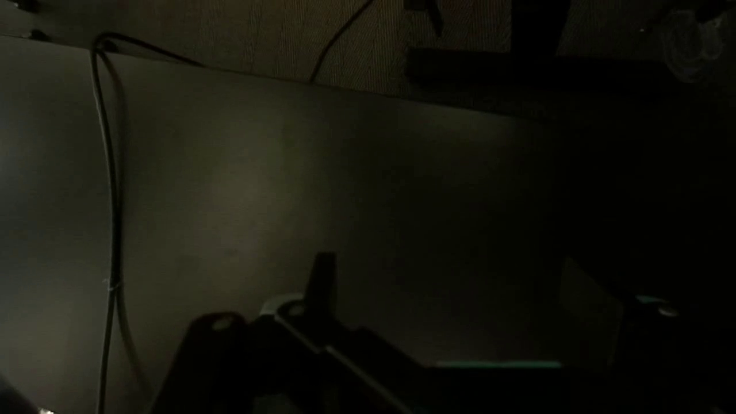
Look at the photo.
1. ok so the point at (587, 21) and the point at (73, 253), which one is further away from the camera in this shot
the point at (587, 21)
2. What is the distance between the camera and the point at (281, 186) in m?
0.50 meters
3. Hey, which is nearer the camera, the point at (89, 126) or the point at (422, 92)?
the point at (89, 126)
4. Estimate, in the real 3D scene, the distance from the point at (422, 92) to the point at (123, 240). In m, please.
0.86 meters
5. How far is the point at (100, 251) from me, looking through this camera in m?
0.60 meters
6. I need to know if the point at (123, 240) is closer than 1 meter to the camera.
yes
